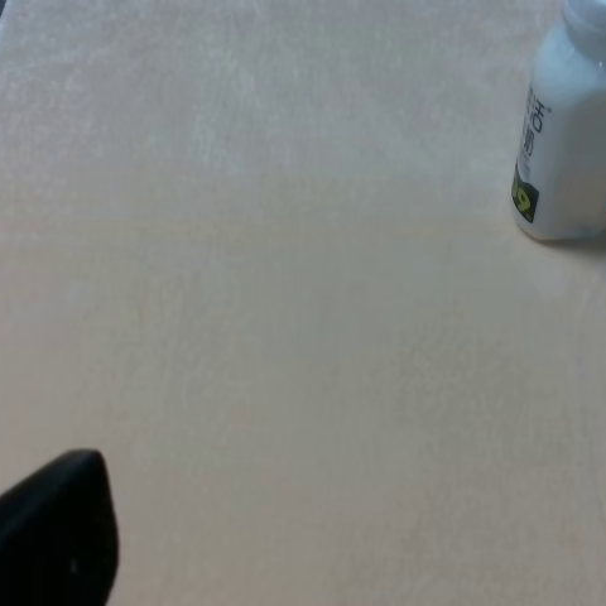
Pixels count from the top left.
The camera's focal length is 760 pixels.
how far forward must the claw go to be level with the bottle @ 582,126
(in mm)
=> 249 mm
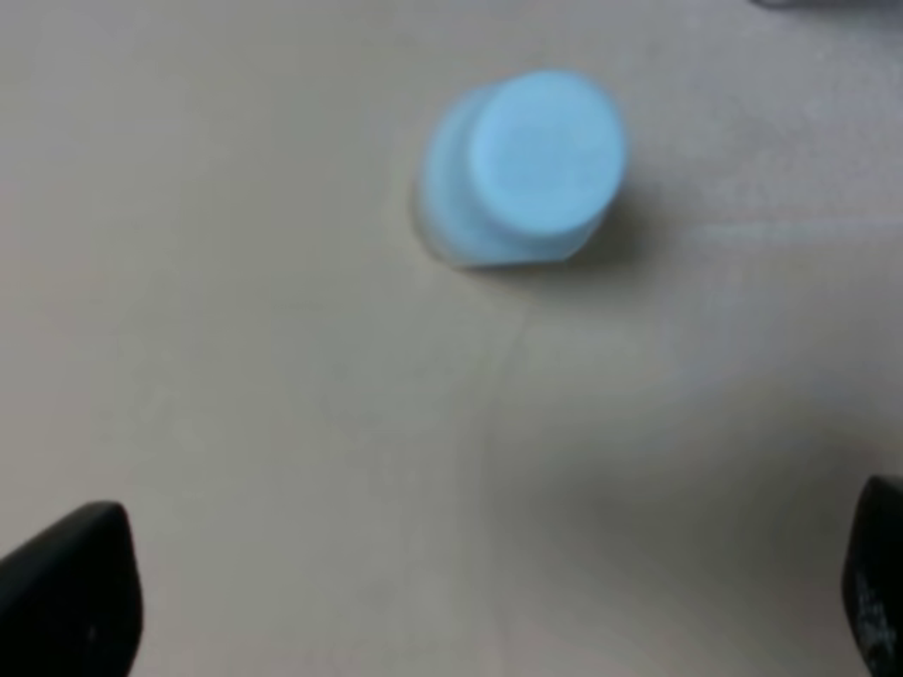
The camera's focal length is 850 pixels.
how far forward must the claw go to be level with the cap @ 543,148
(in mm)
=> 91 mm
